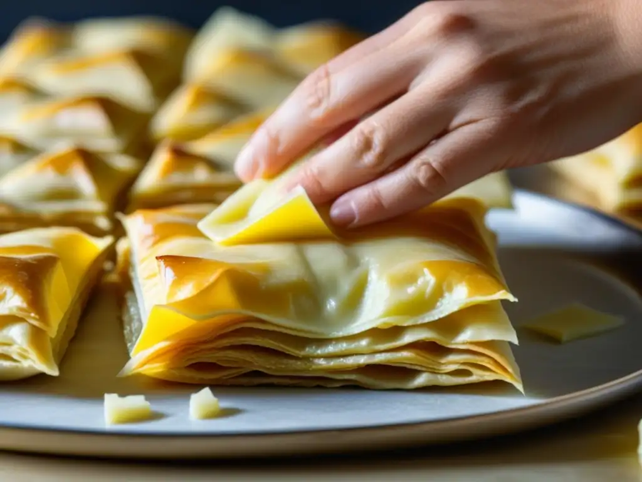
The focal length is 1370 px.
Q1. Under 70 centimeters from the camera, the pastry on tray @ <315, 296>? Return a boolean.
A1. True

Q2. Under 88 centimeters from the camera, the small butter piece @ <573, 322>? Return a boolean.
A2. True

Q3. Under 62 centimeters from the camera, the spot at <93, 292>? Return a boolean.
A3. True

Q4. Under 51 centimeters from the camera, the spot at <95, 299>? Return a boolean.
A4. True

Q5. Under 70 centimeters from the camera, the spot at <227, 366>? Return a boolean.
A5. True

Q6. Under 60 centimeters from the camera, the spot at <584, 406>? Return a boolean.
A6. True

